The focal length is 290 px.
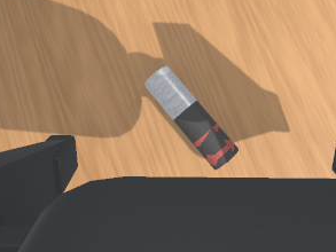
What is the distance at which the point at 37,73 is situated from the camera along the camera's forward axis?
5.97 inches

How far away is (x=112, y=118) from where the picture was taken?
0.485 feet

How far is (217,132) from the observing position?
5.08 inches

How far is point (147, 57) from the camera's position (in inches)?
5.67

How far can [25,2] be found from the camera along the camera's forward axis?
151 millimetres

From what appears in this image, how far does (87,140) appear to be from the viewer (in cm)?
15.0

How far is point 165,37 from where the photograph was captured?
14.2cm

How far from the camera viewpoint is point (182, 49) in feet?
0.464
